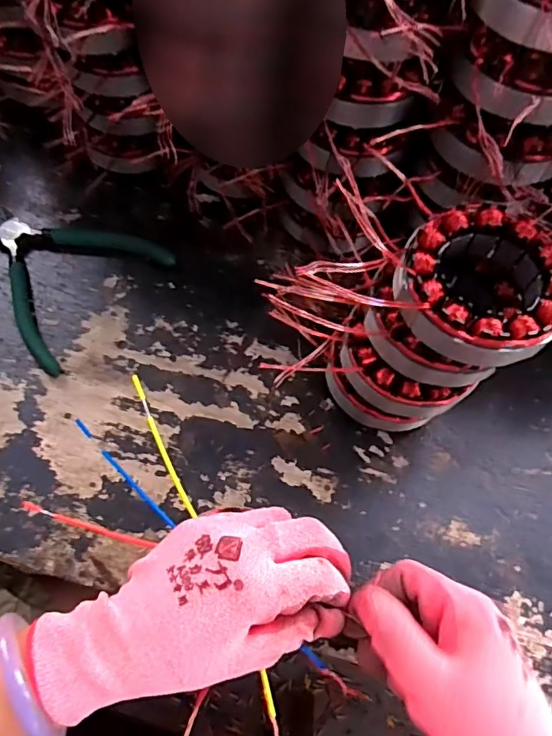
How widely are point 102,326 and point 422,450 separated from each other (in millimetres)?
251

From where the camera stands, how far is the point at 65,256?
1.332ft

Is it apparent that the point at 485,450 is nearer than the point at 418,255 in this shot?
No

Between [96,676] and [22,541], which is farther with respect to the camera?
[22,541]

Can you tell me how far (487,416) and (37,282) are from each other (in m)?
0.35

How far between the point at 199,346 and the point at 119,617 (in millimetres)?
203

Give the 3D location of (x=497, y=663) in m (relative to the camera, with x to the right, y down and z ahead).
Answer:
(0.099, 0.134, 0.223)

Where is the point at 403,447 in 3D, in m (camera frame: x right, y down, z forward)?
(0.088, 0.058, 0.362)

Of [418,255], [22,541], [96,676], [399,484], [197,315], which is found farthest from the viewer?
[197,315]

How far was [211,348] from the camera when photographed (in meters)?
0.38

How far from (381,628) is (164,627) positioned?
10.5 centimetres

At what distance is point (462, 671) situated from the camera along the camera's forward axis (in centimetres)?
22.3

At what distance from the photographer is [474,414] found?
0.38m

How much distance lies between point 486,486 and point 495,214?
0.18 meters

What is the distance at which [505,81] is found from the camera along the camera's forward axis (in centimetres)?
29.9

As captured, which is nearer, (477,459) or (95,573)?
(95,573)

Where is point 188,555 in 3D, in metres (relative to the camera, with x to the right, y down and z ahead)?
(-0.044, 0.095, 0.246)

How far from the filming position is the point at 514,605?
319 mm

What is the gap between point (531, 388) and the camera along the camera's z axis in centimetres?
39.1

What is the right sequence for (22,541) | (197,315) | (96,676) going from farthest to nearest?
(197,315)
(22,541)
(96,676)

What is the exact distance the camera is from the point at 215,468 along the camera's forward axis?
0.34 m

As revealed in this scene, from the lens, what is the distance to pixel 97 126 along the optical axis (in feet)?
1.31

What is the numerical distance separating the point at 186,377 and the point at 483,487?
0.726 ft
